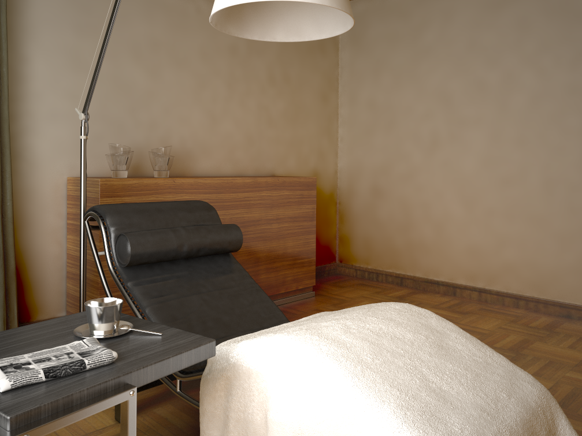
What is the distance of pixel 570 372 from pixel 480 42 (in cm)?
233

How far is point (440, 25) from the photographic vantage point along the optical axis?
385cm

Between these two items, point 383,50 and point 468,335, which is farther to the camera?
point 383,50

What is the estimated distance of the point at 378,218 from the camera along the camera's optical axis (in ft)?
14.4

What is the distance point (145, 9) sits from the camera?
10.4 ft

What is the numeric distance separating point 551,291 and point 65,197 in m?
3.14

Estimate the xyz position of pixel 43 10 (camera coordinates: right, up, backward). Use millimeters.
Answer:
(-1377, 1150, -2749)

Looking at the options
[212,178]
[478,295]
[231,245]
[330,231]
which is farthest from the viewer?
[330,231]

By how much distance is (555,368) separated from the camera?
2.55 meters

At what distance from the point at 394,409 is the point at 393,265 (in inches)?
127

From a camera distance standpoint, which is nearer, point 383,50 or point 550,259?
point 550,259

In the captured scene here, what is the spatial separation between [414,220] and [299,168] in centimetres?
104

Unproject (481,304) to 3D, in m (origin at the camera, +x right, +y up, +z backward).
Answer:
(1.36, -0.62, -3.71)

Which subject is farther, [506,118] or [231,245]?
[506,118]

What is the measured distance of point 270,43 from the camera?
396cm

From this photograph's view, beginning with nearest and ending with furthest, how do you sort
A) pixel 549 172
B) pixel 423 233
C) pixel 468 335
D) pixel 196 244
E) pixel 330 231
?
pixel 468 335, pixel 196 244, pixel 549 172, pixel 423 233, pixel 330 231

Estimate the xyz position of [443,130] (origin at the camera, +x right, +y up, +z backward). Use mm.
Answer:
(1180, 681, -3915)

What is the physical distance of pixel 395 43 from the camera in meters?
4.15

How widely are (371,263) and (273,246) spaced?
1.26m

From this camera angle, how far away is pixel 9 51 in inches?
105

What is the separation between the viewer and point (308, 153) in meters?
4.38

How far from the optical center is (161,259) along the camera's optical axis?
207 centimetres

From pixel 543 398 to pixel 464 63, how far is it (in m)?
2.92
